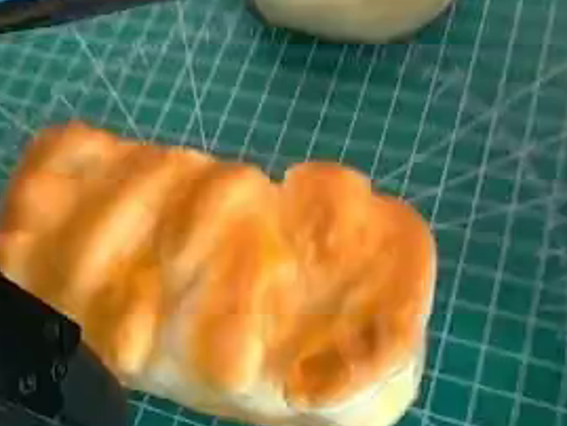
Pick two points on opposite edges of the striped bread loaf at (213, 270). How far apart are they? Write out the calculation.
Physical span ≈ 5.8 cm
Opposite edges: (192, 410), (231, 160)
Span in pixels = sqrt((231 - 192)^2 + (410 - 160)^2) = 253 px
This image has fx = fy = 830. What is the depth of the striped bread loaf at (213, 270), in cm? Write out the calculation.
Depth = focal length * physical span / span in pixels = 830 * 5.8 / 253 = 19.0 cm
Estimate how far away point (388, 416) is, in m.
0.173
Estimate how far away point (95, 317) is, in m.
0.185
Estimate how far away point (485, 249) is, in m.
0.214
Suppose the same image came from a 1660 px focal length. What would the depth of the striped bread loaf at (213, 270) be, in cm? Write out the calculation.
Depth = focal length * physical span / span in pixels = 1660 * 5.8 / 253 = 38.1 cm
